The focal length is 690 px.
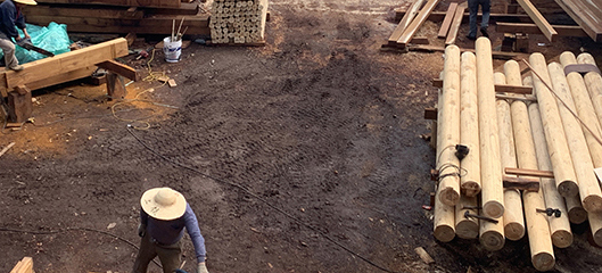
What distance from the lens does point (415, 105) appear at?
44.4ft

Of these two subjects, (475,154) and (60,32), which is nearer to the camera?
(475,154)

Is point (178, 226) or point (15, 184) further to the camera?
point (15, 184)

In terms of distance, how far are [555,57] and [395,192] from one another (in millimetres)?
7511

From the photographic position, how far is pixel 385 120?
1290 centimetres

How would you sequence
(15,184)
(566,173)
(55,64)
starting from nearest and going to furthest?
1. (566,173)
2. (15,184)
3. (55,64)

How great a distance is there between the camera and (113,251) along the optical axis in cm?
899

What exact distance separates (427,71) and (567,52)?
3204mm

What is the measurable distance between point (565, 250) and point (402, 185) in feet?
8.40

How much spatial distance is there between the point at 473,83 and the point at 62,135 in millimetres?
6970

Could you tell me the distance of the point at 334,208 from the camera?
10192mm

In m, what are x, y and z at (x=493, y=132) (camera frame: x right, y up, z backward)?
(2.68, 0.06, -9.70)

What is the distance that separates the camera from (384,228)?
9.83 metres

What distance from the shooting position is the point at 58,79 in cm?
1301

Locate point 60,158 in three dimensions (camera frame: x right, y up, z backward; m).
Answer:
(-3.92, -0.36, -11.05)

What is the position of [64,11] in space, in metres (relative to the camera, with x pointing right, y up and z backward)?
(-5.43, 2.86, -15.51)

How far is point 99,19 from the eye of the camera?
15.7 meters

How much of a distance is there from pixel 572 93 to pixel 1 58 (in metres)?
11.0

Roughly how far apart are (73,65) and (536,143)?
27.1 feet

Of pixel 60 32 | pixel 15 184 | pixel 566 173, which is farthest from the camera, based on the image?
pixel 60 32

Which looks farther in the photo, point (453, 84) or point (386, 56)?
point (386, 56)

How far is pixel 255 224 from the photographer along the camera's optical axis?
383 inches

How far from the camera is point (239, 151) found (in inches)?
454
